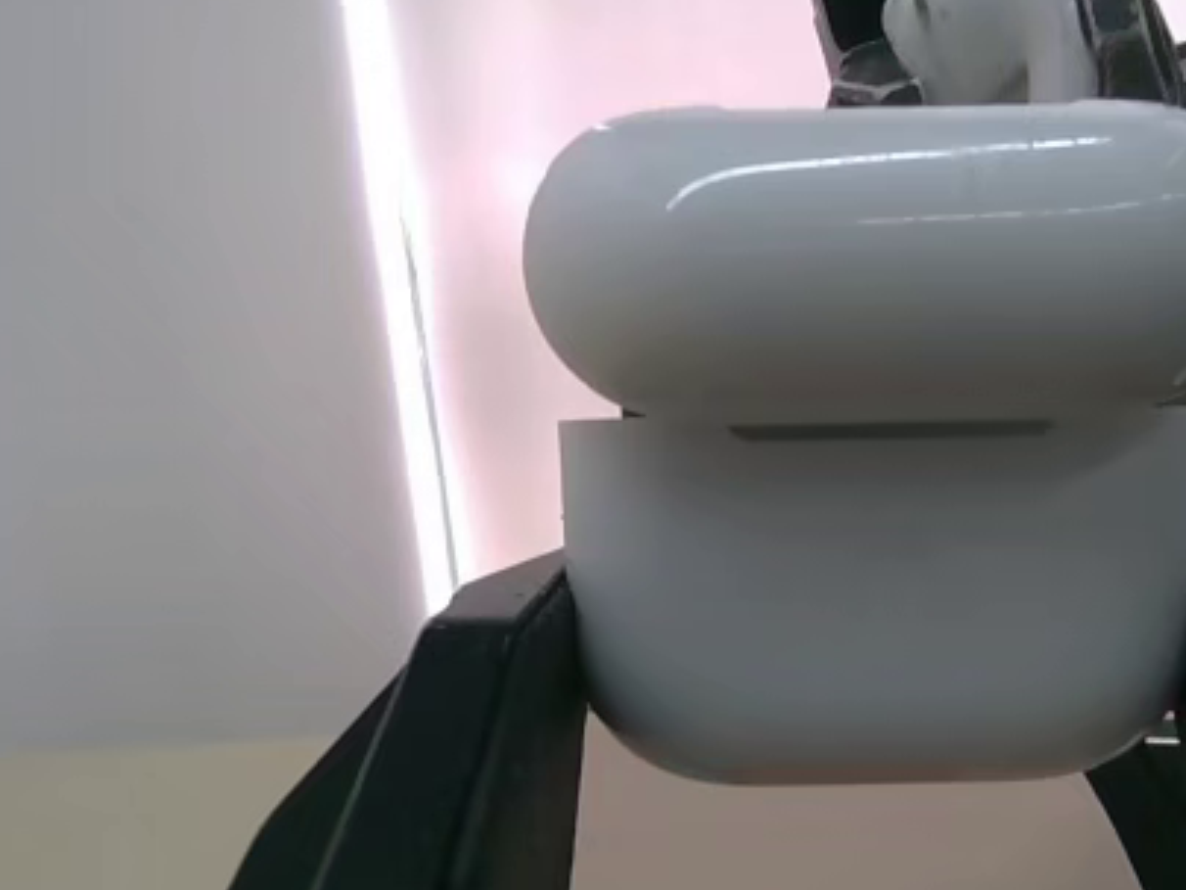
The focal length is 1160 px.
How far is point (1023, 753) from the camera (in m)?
0.089
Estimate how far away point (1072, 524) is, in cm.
8.5
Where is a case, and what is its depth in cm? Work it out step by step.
Pixel: (888, 615)
Endpoints: (895, 108), (910, 780)
Size in the image = √((910 - 895)² + (780 - 108)²) = 672 px
Physical size ≈ 5.1 cm
Distance from the camera = focal length · physical size / size in the image = 1160 · 5.1 / 672 = 8.8 cm
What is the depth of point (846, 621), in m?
0.088
